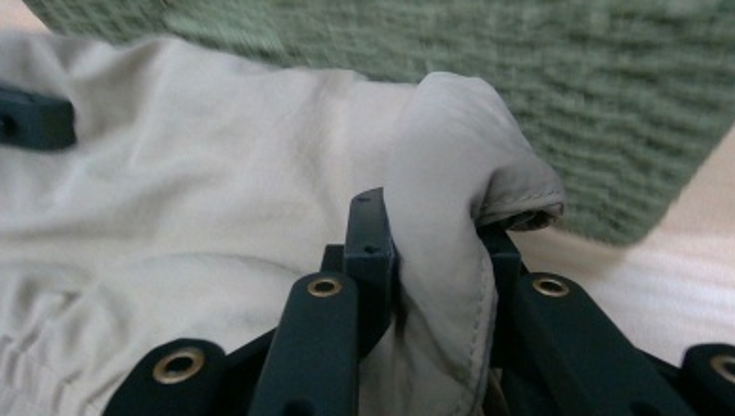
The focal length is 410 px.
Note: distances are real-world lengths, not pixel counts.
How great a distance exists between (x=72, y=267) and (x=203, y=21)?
0.400 feet

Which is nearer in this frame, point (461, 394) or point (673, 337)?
point (461, 394)

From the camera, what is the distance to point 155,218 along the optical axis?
0.546ft

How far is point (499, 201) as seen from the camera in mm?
87

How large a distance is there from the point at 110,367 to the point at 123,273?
3.7 centimetres

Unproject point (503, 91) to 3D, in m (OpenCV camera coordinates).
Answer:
(0.044, -0.038, 0.131)

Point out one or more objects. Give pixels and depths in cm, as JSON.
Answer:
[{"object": "green woven wall", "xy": [558, 65], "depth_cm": 11.4}, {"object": "cloth", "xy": [441, 263], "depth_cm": 8.0}]

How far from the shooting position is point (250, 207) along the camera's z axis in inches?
6.35

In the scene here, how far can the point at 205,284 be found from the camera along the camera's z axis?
142 mm

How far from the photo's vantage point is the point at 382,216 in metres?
0.093

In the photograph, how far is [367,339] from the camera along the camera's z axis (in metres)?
0.082

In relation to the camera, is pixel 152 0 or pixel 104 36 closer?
pixel 152 0

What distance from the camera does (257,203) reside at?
161mm

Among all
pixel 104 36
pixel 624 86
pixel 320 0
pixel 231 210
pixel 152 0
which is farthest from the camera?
pixel 104 36

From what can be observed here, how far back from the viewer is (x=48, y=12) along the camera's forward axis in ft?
0.772

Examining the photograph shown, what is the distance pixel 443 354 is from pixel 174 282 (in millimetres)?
110

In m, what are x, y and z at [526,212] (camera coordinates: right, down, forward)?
(0.036, 0.001, 0.091)

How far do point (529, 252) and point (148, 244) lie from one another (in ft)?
0.521
